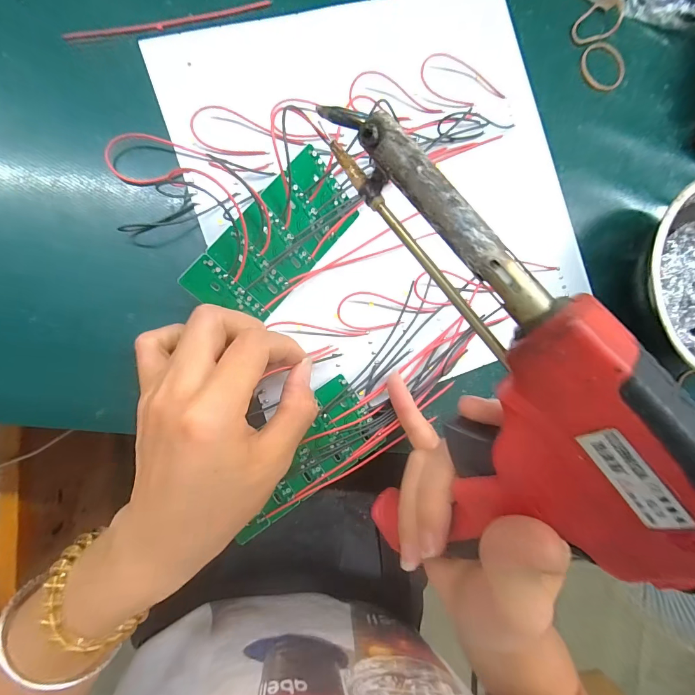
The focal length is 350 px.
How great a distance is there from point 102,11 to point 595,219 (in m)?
0.327

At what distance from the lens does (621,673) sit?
3.386 feet

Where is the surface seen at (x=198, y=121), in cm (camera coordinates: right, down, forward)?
(-8.3, -12.6, 19.7)

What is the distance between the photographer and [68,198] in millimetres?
191

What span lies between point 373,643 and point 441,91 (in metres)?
0.363

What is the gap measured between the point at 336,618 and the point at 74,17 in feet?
1.315

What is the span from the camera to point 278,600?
264 mm

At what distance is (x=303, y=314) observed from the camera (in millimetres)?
210

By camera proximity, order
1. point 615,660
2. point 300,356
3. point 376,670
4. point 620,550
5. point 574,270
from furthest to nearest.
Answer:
point 615,660 > point 574,270 > point 376,670 > point 300,356 > point 620,550

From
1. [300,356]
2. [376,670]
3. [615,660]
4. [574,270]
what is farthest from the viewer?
[615,660]

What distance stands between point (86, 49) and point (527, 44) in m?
0.270

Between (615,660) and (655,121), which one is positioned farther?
(615,660)

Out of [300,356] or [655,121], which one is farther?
[655,121]

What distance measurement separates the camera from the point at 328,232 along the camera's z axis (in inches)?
8.15

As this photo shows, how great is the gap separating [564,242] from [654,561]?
0.199m

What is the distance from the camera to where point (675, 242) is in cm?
24.4

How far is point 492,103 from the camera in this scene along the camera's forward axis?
23.3cm

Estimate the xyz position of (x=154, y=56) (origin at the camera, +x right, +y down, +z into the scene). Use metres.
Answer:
(-0.108, -0.162, 0.198)

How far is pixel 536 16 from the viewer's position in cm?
24.2

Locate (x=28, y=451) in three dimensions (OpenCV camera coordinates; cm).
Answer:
(-39.9, 13.0, 44.3)

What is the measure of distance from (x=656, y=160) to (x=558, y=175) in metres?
0.083

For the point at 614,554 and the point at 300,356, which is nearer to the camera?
the point at 614,554

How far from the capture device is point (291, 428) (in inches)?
6.73
